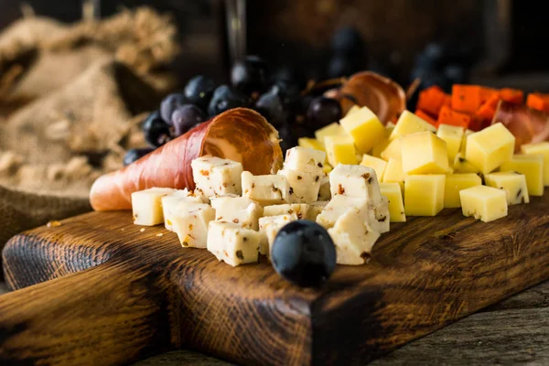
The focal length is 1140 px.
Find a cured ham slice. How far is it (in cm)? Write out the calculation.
Location: (187, 148)
Edges: (90, 194), (274, 130)
Size in the image = √((274 − 90)² + (194 − 130)²) = 195 px
Physical size ≈ 7.3 cm
Depth = focal length × physical size ÷ size in the image = 1140 × 7.3 ÷ 195 = 42.7 cm
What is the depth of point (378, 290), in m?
0.345
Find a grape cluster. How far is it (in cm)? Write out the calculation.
Location: (243, 92)
Edges: (143, 122), (335, 100)
Size in the image = √((335 − 143)² + (122 − 100)²) = 193 px
Physical size ≈ 8.2 cm
Depth = focal length × physical size ÷ size in the image = 1140 × 8.2 ÷ 193 = 48.4 cm
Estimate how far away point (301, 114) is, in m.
0.492
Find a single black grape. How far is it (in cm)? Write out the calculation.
Location: (304, 253)
Edges: (285, 225), (323, 283)
Size in the image = √((323 − 285)² + (283 − 225)²) = 69 px
Physical size ≈ 2.0 cm
Depth = focal length × physical size ÷ size in the image = 1140 × 2.0 ÷ 69 = 33.0 cm
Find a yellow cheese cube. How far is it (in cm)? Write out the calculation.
Location: (489, 147)
Edges: (468, 161), (511, 134)
Size in the image = √((511 − 468)² + (161 − 134)²) = 51 px
Physical size ≈ 1.9 cm
Depth = focal length × physical size ÷ size in the image = 1140 × 1.9 ÷ 51 = 42.5 cm
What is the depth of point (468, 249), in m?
0.378
